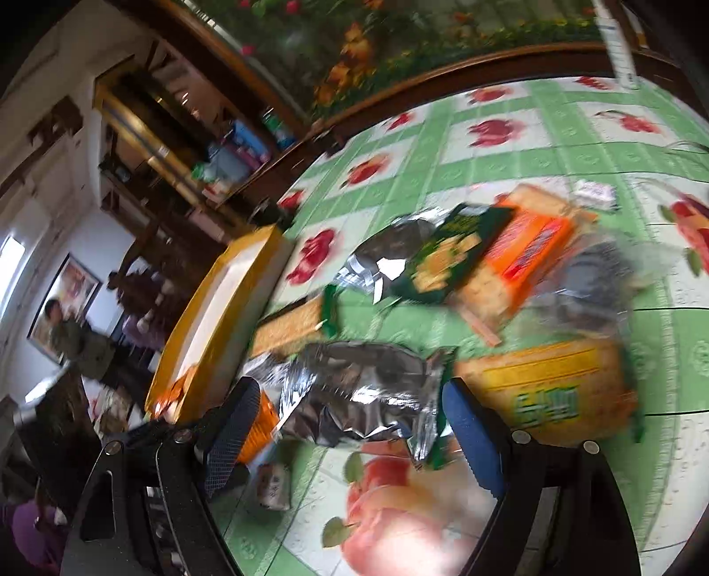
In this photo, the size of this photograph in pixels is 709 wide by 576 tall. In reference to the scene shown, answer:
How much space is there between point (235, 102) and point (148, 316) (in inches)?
102.20

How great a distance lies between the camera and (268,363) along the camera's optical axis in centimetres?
22.6

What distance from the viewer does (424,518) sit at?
0.103 meters

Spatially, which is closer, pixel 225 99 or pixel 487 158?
pixel 487 158

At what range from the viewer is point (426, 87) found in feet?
2.788

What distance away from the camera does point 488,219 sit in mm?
147

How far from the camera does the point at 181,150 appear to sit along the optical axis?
1.626m

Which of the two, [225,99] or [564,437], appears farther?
[225,99]

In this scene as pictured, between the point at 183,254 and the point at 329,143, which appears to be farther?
the point at 183,254

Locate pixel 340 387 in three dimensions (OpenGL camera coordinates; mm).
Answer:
(-5, -43, -137)

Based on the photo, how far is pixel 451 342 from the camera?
0.157 meters

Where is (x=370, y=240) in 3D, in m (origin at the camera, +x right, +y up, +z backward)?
(0.017, 0.055, -0.225)

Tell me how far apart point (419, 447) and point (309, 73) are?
156.0 centimetres

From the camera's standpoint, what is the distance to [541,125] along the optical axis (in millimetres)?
212

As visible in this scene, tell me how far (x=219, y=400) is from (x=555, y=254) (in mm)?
323

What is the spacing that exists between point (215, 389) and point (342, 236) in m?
0.223

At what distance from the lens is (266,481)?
0.535 ft
